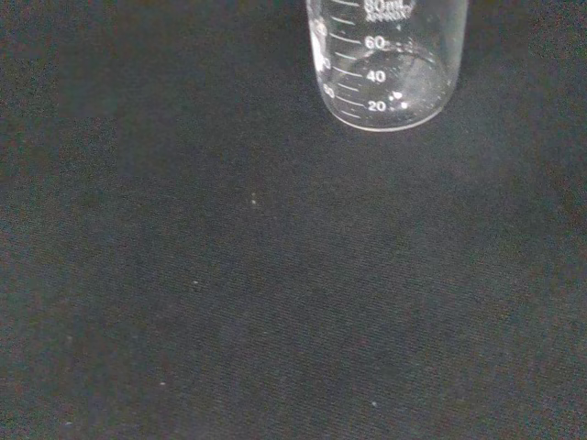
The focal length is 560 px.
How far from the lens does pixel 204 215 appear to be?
189 mm

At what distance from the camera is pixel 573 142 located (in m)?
0.19

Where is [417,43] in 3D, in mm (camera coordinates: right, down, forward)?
(38, -55, 176)

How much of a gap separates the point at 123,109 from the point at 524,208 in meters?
0.16

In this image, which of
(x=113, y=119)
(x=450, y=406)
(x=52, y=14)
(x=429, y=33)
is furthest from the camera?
(x=52, y=14)

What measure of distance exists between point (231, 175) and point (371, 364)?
3.33 inches

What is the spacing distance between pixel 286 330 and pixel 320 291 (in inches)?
0.62

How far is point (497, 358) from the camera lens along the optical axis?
0.481ft

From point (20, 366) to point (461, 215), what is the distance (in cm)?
13.9

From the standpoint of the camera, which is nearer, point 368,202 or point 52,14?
point 368,202

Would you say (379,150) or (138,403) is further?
(379,150)

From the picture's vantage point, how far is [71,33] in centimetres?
26.6

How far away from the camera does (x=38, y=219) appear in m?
0.20

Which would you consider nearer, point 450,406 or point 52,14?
point 450,406

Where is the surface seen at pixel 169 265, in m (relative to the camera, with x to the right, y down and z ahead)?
(-0.041, 0.014, 0.179)

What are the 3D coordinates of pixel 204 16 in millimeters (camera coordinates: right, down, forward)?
(-42, -95, 260)

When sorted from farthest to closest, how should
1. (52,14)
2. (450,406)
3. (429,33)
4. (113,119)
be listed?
(52,14), (113,119), (429,33), (450,406)

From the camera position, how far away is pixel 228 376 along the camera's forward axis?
15.4 cm

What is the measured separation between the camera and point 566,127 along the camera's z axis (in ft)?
0.62

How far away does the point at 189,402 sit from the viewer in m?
0.15

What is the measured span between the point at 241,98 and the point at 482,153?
0.09m

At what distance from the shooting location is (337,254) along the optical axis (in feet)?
0.57

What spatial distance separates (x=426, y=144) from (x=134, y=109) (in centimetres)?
11.7
